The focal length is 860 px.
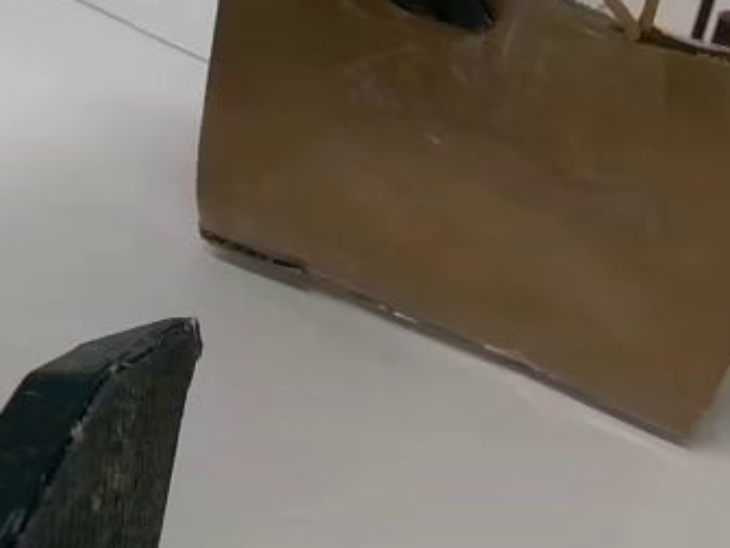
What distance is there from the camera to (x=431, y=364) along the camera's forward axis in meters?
0.300

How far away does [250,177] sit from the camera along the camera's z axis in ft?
1.020

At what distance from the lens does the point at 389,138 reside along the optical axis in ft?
0.925

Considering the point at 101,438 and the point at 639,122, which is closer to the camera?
the point at 101,438

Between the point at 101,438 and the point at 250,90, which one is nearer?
the point at 101,438

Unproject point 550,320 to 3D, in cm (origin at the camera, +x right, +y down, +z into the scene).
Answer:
(6.3, 1.6, 28.8)

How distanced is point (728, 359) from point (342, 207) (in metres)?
0.137

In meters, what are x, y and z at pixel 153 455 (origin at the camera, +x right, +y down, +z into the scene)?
(-0.022, 0.019, 0.090)

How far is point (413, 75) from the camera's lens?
269 mm

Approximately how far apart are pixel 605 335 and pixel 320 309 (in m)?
0.103

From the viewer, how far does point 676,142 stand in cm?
24.7

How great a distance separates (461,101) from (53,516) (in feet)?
0.725

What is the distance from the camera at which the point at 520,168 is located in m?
0.269

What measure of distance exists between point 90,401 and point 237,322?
23.6 centimetres

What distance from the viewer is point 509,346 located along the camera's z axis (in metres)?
0.299

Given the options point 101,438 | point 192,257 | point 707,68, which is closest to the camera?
point 101,438

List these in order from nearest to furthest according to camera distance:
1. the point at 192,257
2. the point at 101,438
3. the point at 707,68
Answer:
the point at 101,438, the point at 707,68, the point at 192,257

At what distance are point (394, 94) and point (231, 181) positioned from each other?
0.244 feet

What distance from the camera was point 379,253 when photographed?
0.306 m

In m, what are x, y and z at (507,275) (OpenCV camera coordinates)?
(0.048, 0.000, 0.288)

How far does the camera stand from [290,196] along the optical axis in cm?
30.9

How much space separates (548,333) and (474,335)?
2.7 cm

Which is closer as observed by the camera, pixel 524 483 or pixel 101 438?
pixel 101 438
